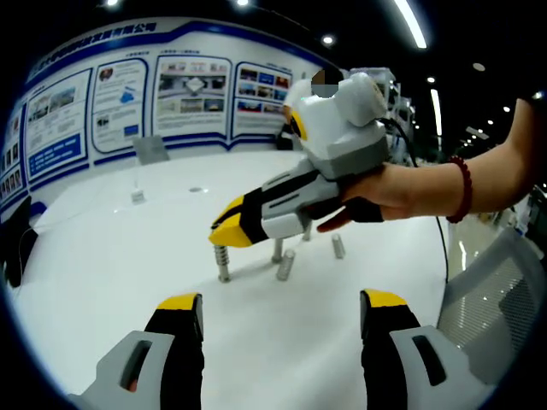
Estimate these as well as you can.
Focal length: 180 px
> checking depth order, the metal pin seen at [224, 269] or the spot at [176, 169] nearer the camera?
The metal pin seen at [224, 269]
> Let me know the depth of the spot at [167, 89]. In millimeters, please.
1408 mm
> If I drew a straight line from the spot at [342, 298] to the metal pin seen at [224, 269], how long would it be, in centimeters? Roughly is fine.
15 cm
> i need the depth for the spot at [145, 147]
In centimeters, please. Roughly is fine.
106 cm
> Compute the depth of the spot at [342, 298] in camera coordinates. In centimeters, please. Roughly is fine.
20 cm
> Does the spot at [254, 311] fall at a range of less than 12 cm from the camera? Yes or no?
No
